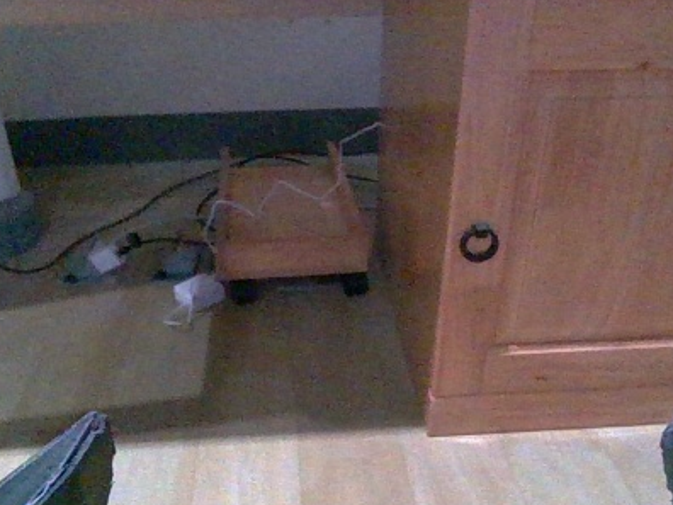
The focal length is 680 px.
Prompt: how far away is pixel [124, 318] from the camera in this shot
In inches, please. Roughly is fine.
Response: About 44 in

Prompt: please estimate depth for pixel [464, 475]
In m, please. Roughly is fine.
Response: About 0.80 m

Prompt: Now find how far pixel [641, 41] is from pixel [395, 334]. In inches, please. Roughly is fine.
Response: About 23 in

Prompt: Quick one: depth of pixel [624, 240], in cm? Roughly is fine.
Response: About 74 cm

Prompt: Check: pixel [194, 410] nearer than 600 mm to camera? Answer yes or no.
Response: No

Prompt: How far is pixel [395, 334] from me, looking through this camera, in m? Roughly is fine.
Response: About 1.07 m

